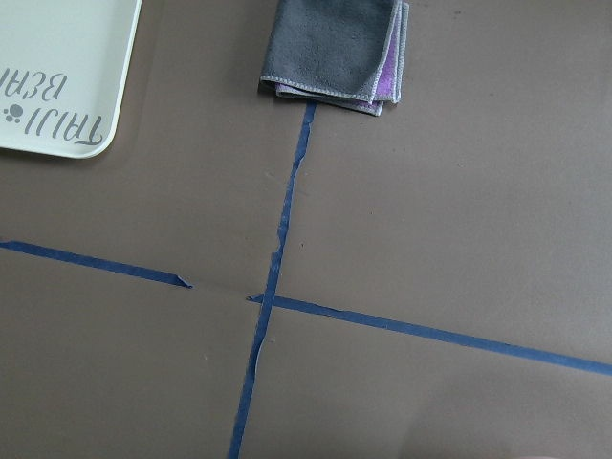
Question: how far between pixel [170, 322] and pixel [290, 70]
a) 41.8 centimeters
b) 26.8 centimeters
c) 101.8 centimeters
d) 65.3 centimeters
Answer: b

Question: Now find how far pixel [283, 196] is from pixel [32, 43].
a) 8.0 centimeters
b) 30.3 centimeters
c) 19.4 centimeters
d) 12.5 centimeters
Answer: b

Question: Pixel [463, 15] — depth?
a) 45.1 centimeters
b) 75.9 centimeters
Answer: a

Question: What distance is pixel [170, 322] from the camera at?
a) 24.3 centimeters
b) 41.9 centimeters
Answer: b

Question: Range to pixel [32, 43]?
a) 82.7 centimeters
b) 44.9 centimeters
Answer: b

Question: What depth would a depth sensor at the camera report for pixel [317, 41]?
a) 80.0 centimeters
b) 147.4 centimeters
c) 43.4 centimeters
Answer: c

